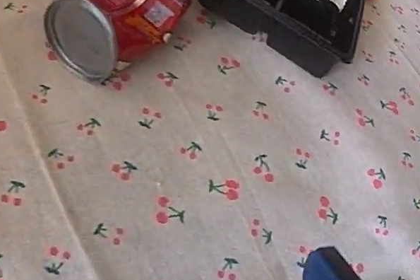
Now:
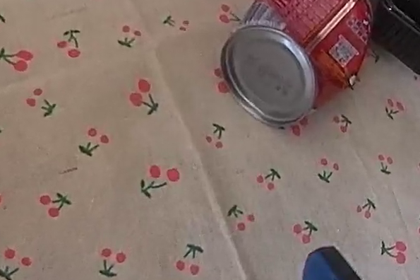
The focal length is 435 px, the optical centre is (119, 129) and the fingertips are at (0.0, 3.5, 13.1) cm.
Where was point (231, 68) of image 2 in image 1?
[55, 39]
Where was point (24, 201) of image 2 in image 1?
out of view
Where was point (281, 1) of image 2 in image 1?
out of view
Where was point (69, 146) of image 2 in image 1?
out of view
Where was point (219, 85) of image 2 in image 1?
[48, 54]
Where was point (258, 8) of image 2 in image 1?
out of view
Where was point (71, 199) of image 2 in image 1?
out of view
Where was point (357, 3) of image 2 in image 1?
out of view
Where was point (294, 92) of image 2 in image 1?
[104, 51]
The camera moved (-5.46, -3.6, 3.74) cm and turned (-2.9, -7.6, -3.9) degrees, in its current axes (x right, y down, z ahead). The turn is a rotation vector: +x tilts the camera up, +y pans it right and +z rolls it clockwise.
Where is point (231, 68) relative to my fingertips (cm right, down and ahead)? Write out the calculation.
Match in image 1: (55, 39)
Lens distortion: small
With the camera's turn undone = (55, 39) rotated by (2.9, 7.6, 3.9) degrees = (120, 15)
Parallax in x = 120 - 231 = -111 px
Pixels from centre = 120 - 119 = 1 px
Depth = (focal length · move right - pixels from centre · move ahead) / parallax = (435 · (-5.46) - 1 · 3.74) / (-111) = (-2375.1 - 3.74) / (-111) = -2378.84 / (-111) = 21.4 cm
Right of the camera = (x - centre x) · depth / focal length = (231 - 119) · 21.4 / 435 = 5.5 cm
Down from the camera = (y - centre y) · depth / focal length = (68 - 129) · 21.4 / 435 = -3.0 cm
From the fingertips = (right, down, depth) - fingertips = (5.5, -3.0, 21.4) - (0.0, 3.5, 13.1) = (5.5, -6.5, 8.3) cm
Between the fingers? no
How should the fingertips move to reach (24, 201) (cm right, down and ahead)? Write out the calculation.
Match in image 1: out of view, so can't triangulate
Depth by eye ≈ 17.8 cm
Right of the camera = (x - centre x) · depth / focal length = (24 - 119) · 17.8 / 435 = -3.9 cm
Down from the camera = (y - centre y) · depth / focal length = (201 - 129) · 17.8 / 435 = 2.9 cm
From the fingertips = (right, down, depth) - fingertips = (-3.9, 2.9, 17.8) - (0.0, 3.5, 13.1) = (-3.9, -0.6, 4.7) cm
Between the fingers? no
